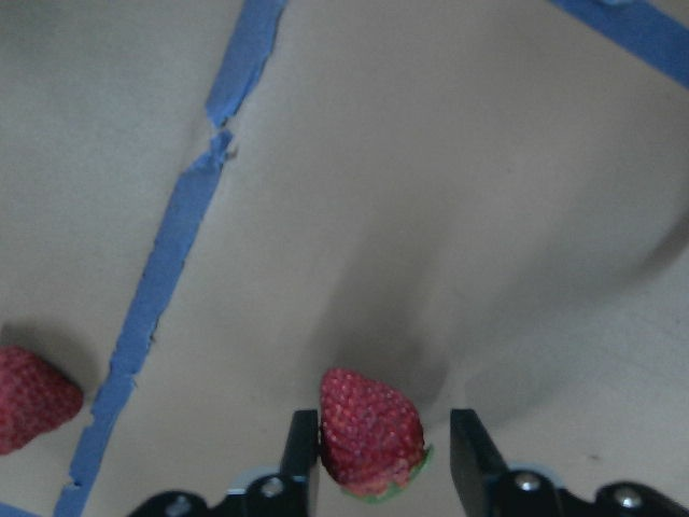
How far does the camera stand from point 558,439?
163mm

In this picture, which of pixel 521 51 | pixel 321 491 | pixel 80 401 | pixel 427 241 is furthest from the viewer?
pixel 321 491

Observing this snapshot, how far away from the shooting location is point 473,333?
0.15 metres

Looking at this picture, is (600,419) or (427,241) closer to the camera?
(427,241)

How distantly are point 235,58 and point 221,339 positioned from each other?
79mm

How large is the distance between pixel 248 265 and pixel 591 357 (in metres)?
0.10

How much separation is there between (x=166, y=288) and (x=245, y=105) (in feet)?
0.19

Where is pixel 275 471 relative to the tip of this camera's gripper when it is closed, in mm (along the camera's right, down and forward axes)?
(-37, 15, 12)

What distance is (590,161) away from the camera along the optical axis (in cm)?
12.3

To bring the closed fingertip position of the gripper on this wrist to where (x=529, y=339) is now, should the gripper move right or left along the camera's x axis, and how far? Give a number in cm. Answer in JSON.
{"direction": "right", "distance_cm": 4.1}

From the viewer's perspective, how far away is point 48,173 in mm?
129

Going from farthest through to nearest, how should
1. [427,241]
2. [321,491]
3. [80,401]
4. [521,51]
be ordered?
[321,491] > [80,401] > [427,241] > [521,51]

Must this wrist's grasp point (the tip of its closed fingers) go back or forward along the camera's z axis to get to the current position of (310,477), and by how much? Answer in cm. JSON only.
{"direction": "back", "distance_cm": 3.5}

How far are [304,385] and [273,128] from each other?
0.260 ft

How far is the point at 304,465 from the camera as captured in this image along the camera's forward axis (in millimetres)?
123

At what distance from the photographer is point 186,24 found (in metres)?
0.11

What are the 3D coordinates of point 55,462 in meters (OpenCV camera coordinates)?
(-0.102, 0.071, 0.175)

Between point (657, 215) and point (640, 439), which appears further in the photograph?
point (640, 439)

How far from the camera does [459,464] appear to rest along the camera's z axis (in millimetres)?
146

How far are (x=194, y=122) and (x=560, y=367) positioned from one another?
0.408 ft

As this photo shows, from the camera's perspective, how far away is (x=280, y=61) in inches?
4.54

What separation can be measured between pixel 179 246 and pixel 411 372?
7.8 centimetres

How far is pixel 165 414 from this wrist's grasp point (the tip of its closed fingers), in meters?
0.07

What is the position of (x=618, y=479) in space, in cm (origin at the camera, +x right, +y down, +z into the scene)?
(9.3, 7.5, 17.0)

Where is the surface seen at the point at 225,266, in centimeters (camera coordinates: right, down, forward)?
(-3.4, 0.2, 13.9)

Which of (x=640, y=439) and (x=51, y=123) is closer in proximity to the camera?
(x=51, y=123)

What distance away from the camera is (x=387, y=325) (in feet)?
0.48
